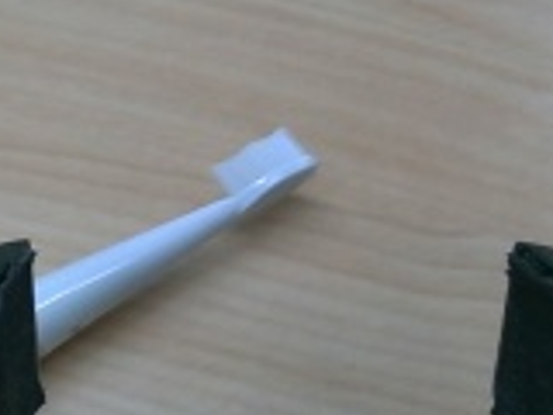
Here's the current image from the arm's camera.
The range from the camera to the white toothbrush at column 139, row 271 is 17 cm.
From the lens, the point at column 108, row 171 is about 20 cm away.
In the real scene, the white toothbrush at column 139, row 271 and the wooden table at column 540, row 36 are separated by 16 cm, point to point.
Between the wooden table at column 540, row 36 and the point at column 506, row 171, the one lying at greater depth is the wooden table at column 540, row 36.
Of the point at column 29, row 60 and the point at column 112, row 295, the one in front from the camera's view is the point at column 112, row 295.
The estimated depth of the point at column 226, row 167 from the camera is 19 cm.
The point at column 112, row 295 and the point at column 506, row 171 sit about 11 cm from each other.
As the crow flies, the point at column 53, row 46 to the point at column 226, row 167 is 8 cm.
